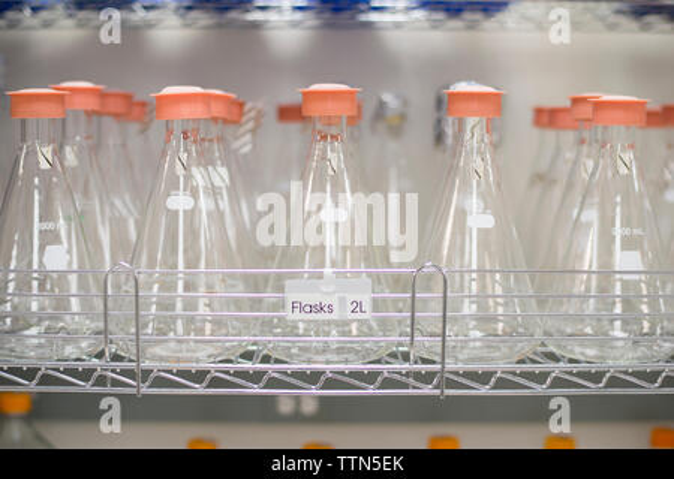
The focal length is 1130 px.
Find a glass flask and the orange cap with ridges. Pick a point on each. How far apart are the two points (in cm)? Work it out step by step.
Glass flask: at (327, 249), depth: about 123.9 cm
Orange cap with ridges: at (38, 104), depth: about 116.3 cm
Difference across the image: about 33.2 cm
Depth difference = 123.9 - 116.3 = 7.6 cm
Total distance = sqrt(difference across the image^2 + depth difference^2) = sqrt(33.2^2 + 7.6^2) = 34.1 cm
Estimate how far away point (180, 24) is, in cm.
153.8
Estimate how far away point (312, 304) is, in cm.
112.9
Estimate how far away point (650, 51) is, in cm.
155.7
